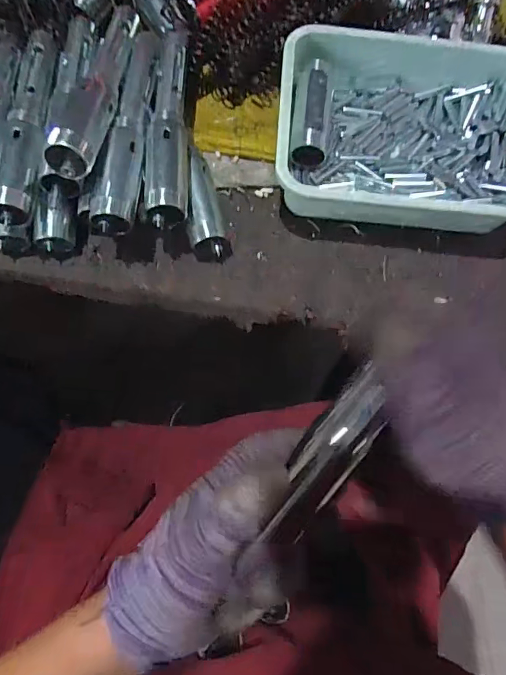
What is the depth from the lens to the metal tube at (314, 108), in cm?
31.2
